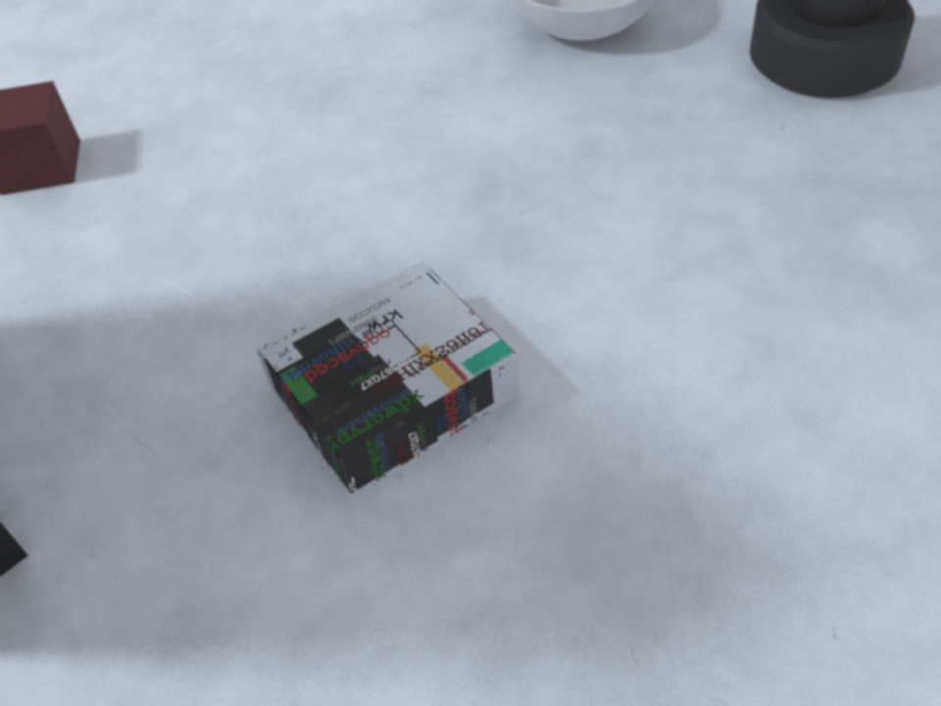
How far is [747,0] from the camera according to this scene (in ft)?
2.016

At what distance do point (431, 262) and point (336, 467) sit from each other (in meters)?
0.133

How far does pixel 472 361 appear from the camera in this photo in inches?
15.71

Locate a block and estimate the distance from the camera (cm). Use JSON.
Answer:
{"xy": [35, 139], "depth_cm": 51.9}

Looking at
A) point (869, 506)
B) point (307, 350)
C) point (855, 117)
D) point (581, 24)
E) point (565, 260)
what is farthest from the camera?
point (581, 24)

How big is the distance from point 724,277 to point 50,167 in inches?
14.33

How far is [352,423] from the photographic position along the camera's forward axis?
38.3 centimetres

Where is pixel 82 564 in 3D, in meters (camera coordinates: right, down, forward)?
(-0.152, 0.083, 0.382)

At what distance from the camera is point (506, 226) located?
1.618 feet

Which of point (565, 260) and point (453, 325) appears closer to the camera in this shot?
point (453, 325)

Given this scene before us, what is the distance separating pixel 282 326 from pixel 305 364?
6.0 centimetres

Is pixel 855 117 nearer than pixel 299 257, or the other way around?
pixel 299 257

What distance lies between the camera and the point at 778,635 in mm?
342

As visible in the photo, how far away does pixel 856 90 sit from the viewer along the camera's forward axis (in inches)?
21.03

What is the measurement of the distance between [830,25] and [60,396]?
1.431 ft

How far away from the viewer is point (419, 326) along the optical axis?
1.359ft

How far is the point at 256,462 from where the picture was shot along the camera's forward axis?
1.340 feet

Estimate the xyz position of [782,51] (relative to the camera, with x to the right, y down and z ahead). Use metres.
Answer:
(0.171, -0.165, 0.533)
